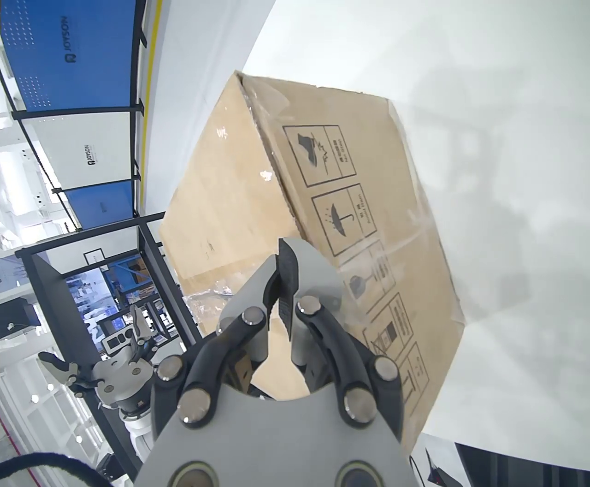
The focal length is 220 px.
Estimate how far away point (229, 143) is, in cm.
13.3
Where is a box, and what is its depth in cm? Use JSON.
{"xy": [332, 194], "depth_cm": 13.2}
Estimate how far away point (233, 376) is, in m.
0.071
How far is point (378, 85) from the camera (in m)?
0.204
